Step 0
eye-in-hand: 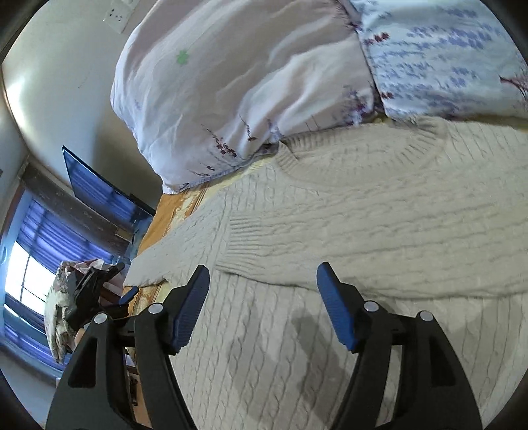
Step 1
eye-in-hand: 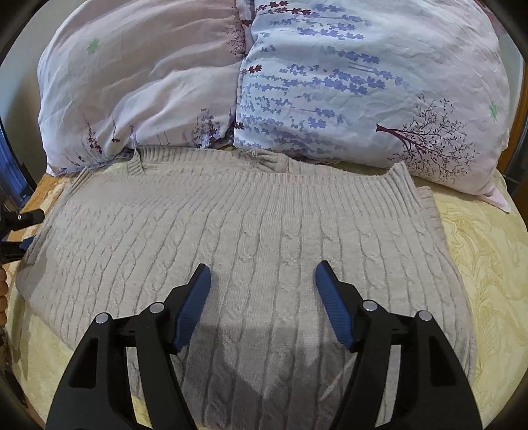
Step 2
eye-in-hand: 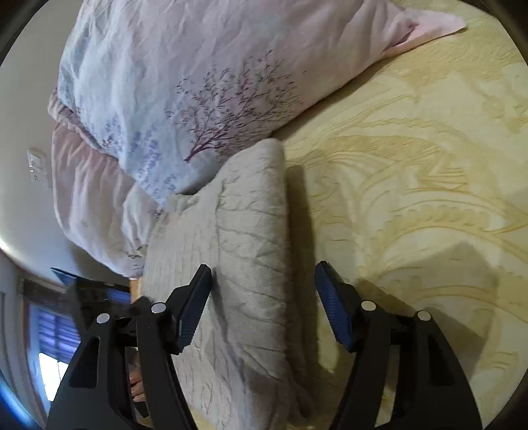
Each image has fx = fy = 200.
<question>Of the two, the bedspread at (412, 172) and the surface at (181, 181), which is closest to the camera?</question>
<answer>The bedspread at (412, 172).</answer>
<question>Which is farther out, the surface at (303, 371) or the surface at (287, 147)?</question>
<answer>The surface at (287, 147).</answer>
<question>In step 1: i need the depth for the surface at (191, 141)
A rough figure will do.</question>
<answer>23 centimeters.</answer>
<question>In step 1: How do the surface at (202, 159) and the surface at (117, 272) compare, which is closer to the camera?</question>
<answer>The surface at (117, 272).</answer>
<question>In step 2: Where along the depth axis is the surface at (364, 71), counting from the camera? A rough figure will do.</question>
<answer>13 centimeters.</answer>
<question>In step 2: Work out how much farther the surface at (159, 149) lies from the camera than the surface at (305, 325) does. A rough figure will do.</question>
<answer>8 centimeters.</answer>
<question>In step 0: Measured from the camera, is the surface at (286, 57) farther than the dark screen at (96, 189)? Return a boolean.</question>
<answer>False</answer>
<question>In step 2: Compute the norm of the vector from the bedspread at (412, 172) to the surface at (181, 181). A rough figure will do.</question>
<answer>23 centimeters.</answer>
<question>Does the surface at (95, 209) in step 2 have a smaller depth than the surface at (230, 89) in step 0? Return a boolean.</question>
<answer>False</answer>
